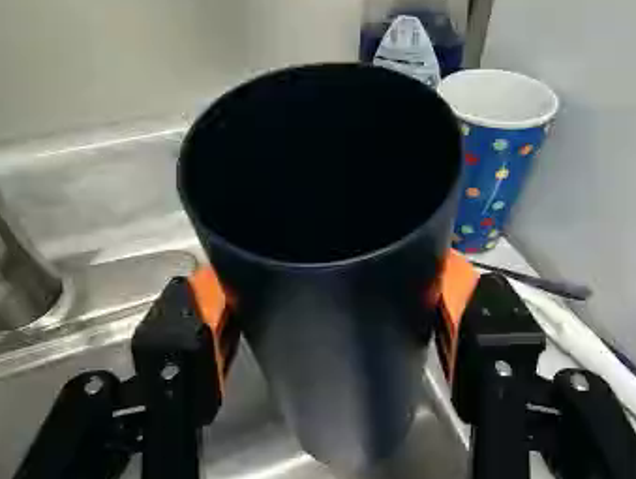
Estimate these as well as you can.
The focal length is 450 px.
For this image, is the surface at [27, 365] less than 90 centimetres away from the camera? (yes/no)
Yes
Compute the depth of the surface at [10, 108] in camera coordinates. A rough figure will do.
36 centimetres
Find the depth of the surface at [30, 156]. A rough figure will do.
37 centimetres
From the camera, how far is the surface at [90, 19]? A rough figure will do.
33 centimetres
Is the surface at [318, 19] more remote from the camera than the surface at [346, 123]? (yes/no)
Yes
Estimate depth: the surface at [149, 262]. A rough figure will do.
40 centimetres
